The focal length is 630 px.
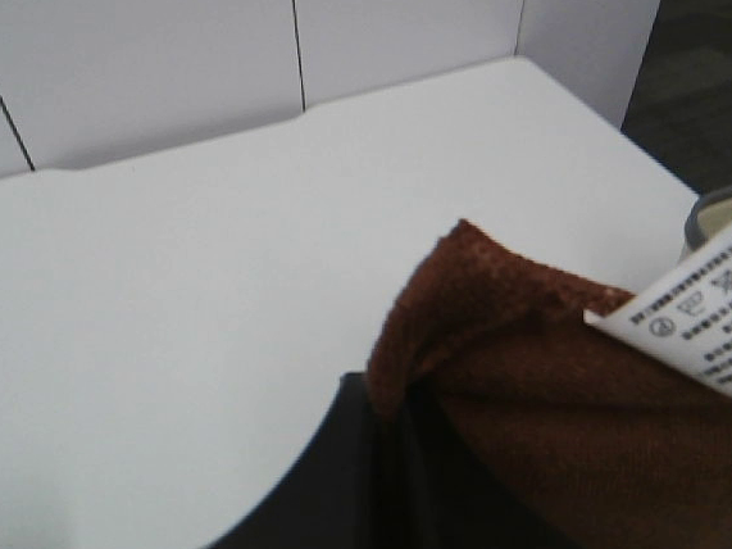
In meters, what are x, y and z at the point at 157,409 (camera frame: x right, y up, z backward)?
(-0.207, -0.134, -0.643)

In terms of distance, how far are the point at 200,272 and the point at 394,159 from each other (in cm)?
33.1

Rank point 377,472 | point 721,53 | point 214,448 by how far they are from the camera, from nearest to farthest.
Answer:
point 377,472, point 214,448, point 721,53

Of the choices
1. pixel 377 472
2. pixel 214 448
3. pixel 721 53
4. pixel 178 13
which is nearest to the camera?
pixel 377 472

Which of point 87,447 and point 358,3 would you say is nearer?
point 87,447

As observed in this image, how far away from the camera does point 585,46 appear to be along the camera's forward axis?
1.248 m

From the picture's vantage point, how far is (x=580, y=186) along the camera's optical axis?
0.872 metres

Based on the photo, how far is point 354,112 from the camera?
1.015m

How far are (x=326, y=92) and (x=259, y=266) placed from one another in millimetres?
383

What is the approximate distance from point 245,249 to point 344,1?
416 mm

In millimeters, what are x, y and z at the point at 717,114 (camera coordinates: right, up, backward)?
(1357, 617, -2418)

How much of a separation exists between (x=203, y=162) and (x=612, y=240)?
0.578 metres

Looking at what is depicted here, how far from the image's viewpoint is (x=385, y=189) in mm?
876

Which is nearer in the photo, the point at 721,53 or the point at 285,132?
the point at 285,132

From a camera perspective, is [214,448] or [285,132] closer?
[214,448]

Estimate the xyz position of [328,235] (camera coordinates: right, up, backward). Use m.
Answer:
(-0.048, 0.051, -0.815)

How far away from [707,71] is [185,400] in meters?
2.750

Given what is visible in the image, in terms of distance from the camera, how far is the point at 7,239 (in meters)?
0.815

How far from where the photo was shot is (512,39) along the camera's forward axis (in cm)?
112.9

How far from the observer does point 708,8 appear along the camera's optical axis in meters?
3.055

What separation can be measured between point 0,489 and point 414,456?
2.050ft

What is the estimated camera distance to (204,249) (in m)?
0.799

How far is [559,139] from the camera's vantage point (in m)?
0.951
